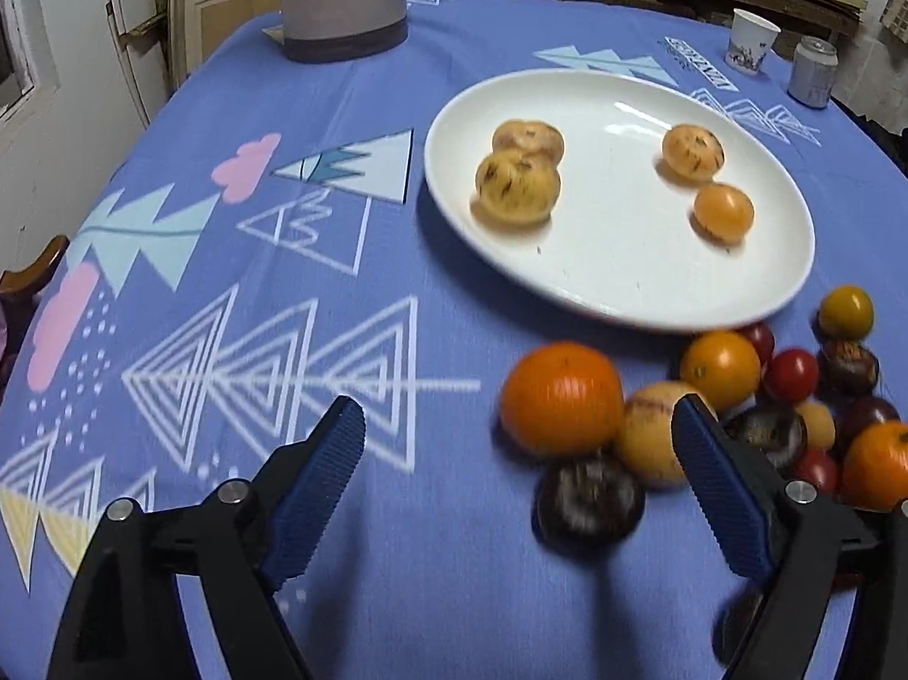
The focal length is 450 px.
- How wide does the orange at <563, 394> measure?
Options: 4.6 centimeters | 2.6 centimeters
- 4.6 centimeters
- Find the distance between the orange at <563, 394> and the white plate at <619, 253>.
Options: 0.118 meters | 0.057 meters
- 0.118 meters
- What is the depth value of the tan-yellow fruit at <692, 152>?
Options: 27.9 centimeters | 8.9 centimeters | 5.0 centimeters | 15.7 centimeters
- 27.9 centimeters
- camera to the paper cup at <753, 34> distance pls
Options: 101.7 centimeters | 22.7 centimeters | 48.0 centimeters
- 48.0 centimeters
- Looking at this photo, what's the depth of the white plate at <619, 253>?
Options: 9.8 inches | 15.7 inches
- 9.8 inches
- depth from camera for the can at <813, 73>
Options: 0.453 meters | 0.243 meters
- 0.453 meters
